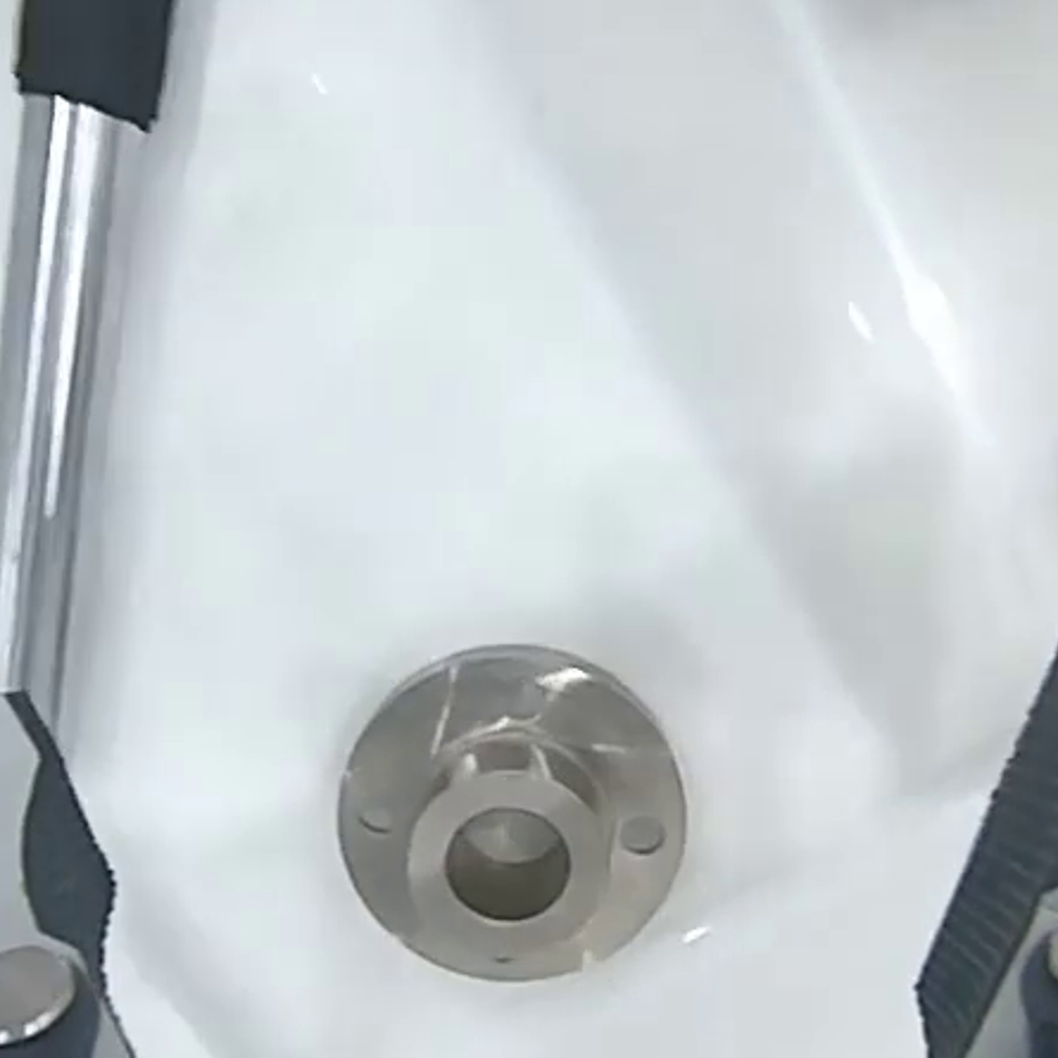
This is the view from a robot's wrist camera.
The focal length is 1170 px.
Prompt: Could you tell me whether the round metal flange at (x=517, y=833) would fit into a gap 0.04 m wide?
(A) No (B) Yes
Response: A

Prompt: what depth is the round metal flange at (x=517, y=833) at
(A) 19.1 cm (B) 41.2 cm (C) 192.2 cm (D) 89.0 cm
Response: A

